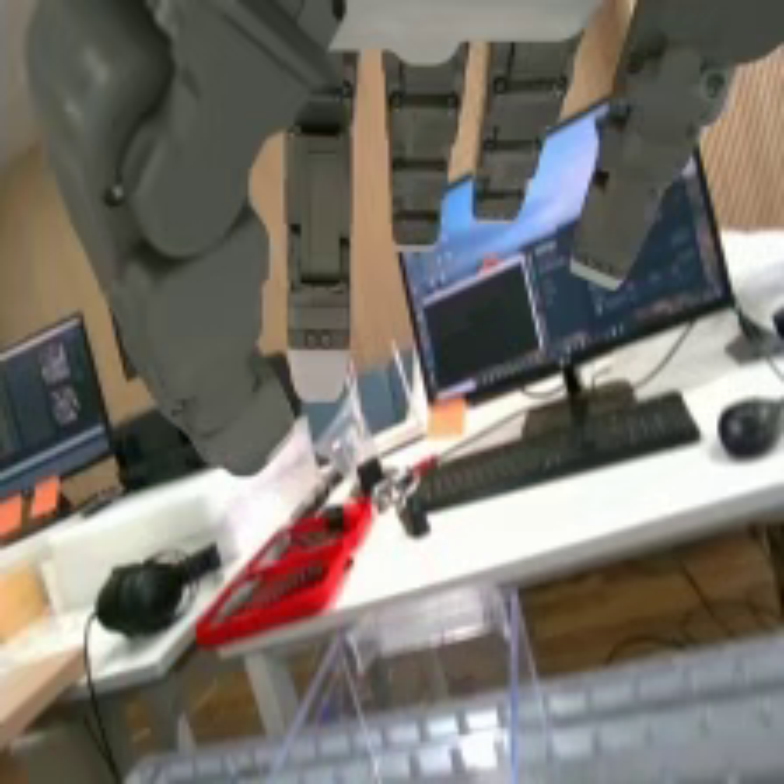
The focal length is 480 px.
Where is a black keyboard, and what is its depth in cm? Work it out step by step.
Location: (659, 421)
Opposite edges: (420, 489), (687, 417)
Apparent size = sqrt((687 - 420)^2 + (489 - 417)^2) = 277 px
Real size: about 41.7 cm
Depth = focal length * real size / apparent size = 480 * 41.7 / 277 = 72.3 cm
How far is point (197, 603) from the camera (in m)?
0.819
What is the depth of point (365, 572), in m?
0.676
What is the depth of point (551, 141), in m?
0.865
